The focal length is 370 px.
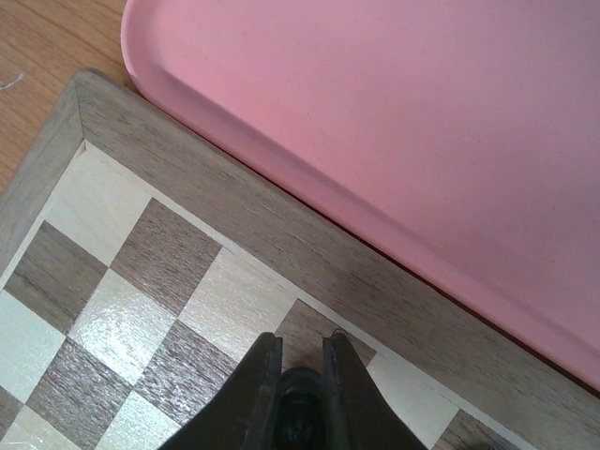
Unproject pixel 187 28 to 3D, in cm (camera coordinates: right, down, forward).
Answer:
(-4.7, -8.0, 14.9)

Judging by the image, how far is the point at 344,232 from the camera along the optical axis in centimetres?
12.1

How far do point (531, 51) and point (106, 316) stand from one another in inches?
7.11

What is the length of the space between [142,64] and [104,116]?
30 millimetres

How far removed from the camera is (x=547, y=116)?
0.434 feet

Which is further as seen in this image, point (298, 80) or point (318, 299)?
point (298, 80)

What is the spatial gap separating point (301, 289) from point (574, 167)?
107mm

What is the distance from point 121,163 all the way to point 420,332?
116mm

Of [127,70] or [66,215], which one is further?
[127,70]

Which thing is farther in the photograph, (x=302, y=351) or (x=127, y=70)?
(x=127, y=70)

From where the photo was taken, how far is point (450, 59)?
0.448ft

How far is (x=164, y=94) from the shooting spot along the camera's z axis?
0.141 m

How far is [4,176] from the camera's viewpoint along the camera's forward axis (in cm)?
16.2

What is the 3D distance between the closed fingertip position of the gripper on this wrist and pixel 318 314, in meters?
0.025

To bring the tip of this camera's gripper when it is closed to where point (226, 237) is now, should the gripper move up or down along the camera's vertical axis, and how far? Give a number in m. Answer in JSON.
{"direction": "up", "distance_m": 0.029}

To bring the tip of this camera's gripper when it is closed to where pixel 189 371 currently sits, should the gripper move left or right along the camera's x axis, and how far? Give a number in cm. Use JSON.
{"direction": "left", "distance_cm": 3.9}

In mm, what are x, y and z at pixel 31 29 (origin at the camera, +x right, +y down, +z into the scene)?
(-119, -86, 161)

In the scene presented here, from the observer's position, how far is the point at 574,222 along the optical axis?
0.130 metres

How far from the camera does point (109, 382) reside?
0.128m

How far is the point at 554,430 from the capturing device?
0.111 meters

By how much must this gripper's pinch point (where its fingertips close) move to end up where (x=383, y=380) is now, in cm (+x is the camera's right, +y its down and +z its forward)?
(2.6, 1.6, 2.2)

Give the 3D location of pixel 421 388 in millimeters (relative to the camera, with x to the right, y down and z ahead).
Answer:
(38, 52, 116)

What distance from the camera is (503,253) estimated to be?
0.436ft

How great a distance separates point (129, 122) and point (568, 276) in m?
0.165

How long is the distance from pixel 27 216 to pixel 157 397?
81 mm
